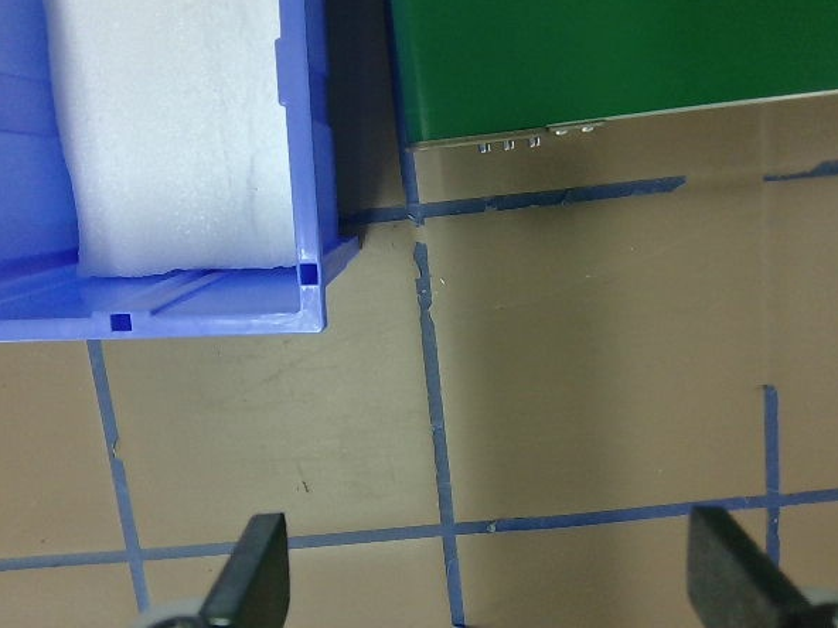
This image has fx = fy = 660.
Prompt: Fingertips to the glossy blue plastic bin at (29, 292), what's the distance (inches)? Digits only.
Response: 12.8

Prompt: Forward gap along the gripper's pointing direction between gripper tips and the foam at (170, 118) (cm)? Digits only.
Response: 25.7

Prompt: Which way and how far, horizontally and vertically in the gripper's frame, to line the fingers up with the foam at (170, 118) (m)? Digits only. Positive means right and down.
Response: [-0.174, -0.135]

